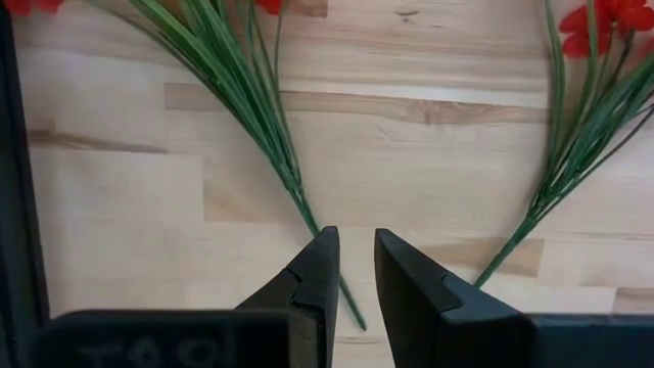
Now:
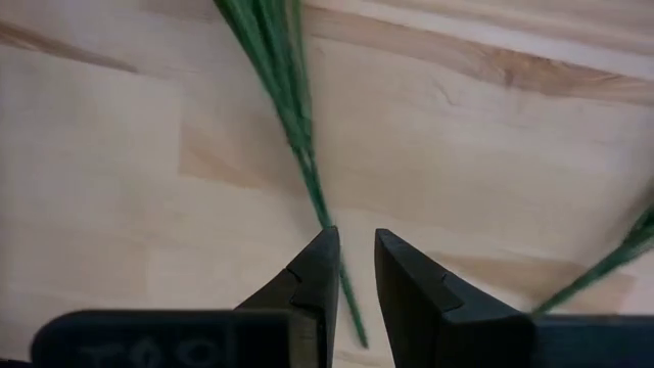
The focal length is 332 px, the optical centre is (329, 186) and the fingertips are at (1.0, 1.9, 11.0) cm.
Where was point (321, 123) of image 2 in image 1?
[305, 169]
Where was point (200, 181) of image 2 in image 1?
[223, 224]
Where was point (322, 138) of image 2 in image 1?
[308, 179]
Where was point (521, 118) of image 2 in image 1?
[441, 143]
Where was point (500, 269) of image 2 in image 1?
[451, 250]
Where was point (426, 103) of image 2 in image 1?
[375, 143]
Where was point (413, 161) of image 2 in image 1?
[374, 183]
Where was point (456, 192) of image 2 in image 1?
[408, 200]
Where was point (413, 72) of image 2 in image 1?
[362, 123]
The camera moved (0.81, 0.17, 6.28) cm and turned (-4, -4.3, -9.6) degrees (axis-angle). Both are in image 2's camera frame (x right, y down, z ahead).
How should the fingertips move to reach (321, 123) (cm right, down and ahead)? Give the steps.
In image 1: (305, 169)
Lens distortion: small
Without the rotation = (305, 169) rotated by (4, 4.3, 9.6) degrees = (335, 144)
Parallax in y = 144 − 123 = 21 px
Pixels from centre = 144 − 186 = -42 px
Depth = (focal length × move down − pixels from centre × move ahead) / parallax = (332 × 0.17 − (-42) × 6.28) / 21 = (56.44 − (-263.76)) / 21 = 320.2 / 21 = 15.2 cm
Right of the camera = (x − centre x) × depth / focal length = (321 − 329) × 15.2 / 332 = -0.4 cm
Down from the camera = (y − centre y) × depth / focal length = (123 − 186) × 15.2 / 332 = -2.9 cm
Offset = (right, down, depth) − fingertips = (-0.4, -2.9, 15.2) − (1.0, 1.9, 11.0) = (-1.4, -4.8, 4.2) cm
Is that point where the fingertips would close? no
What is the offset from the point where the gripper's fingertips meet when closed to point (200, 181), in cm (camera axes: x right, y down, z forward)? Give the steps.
In image 1: (223, 224)
Lens distortion: small
Without the rotation = (223, 224) rotated by (4, 4.3, 9.6) degrees = (247, 185)
Parallax in x = 247 − 200 = 47 px
Pixels from centre = 247 − 329 = -82 px
Depth = (focal length × move right − pixels from centre × move ahead) / parallax = (332 × 0.81 − (-82) × 6.28) / 47 = (268.92 − (-514.96)) / 47 = 783.88 / 47 = 16.7 cm
Right of the camera = (x − centre x) × depth / focal length = (200 − 329) × 16.7 / 332 = -6.5 cm
Down from the camera = (y − centre y) × depth / focal length = (181 − 186) × 16.7 / 332 = -0.3 cm
Offset = (right, down, depth) − fingertips = (-6.5, -0.3, 16.7) − (1.0, 1.9, 11.0) = (-7.5, -2.2, 5.7) cm
Is that point where the fingertips would close? no
